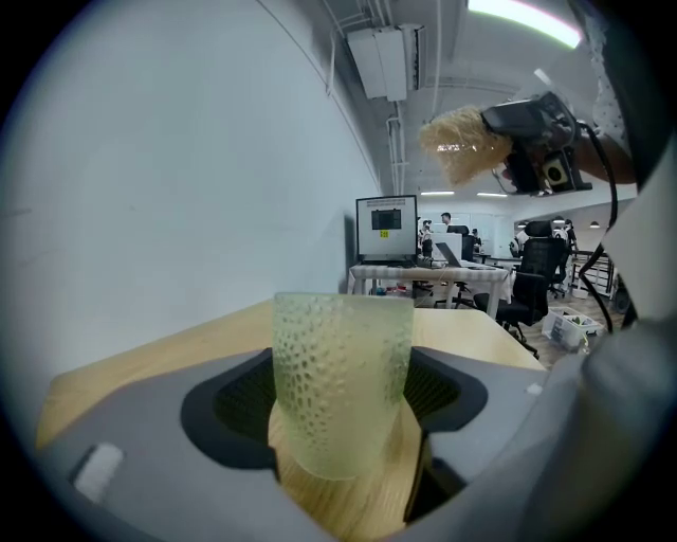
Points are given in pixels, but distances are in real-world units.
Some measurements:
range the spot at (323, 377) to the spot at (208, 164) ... 47.6 cm.
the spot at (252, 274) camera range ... 43.6 cm.
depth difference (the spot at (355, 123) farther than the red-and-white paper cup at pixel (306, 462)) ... Red-and-white paper cup not found.
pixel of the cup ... (341, 359)
